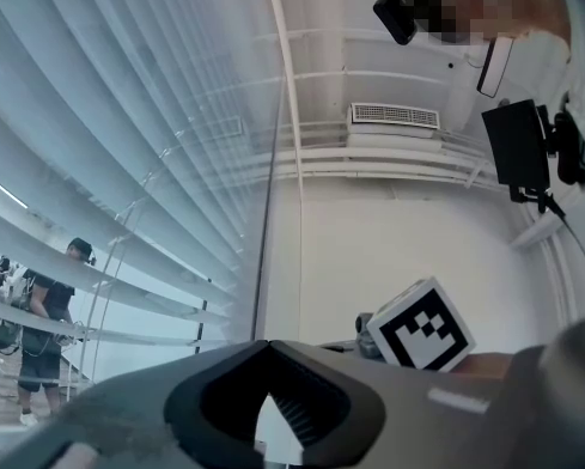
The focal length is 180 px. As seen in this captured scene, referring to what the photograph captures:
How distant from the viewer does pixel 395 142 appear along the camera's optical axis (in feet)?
5.701

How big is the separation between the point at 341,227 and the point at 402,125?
1.276m

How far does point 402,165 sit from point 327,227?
1094 mm

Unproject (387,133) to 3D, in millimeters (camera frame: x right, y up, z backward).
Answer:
(1016, 1062, -1727)

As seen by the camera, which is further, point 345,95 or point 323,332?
point 345,95

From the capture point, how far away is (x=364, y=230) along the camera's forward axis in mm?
1944

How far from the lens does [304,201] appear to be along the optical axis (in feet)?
7.084

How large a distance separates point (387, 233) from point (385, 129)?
3.588ft

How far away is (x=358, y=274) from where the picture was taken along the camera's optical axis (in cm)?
171.6

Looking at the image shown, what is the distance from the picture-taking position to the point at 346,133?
1981mm

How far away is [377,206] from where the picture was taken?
82.62 inches

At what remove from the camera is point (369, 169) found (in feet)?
6.101

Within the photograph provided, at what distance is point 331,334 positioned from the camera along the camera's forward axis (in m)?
1.462

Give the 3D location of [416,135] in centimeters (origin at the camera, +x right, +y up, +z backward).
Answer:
(137.0, 106.8, -169.8)

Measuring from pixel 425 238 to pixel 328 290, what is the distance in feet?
4.228

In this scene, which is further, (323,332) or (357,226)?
(357,226)

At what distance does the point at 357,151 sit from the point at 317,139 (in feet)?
1.818

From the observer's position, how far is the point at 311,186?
2.284 m

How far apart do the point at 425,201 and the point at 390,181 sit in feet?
1.696

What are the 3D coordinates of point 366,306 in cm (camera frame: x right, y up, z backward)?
(69.7, -65.4, -157.0)
